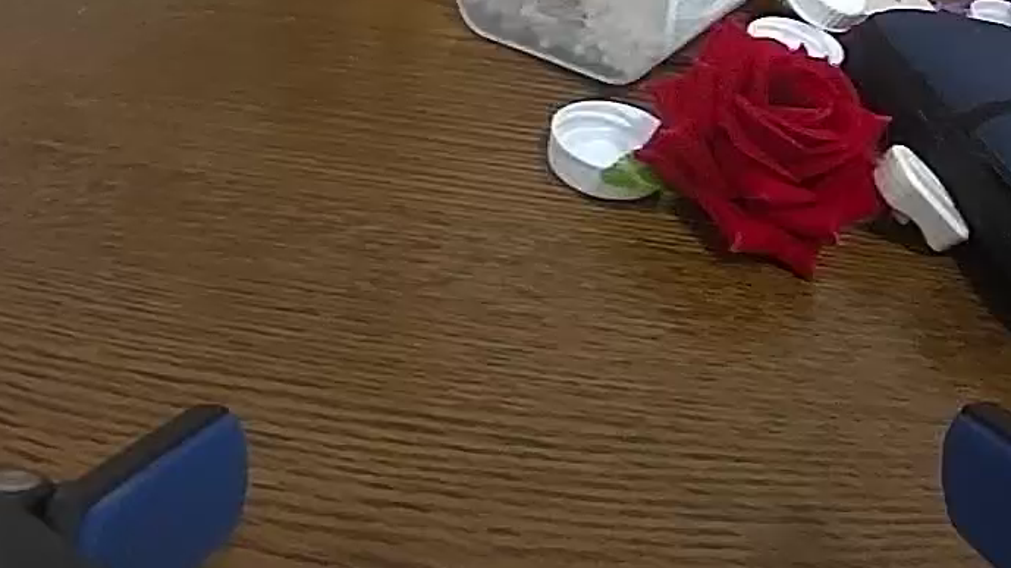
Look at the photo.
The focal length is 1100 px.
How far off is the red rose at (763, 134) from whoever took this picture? Close to 0.239m.
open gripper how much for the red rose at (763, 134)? That'd be about 0.051m.
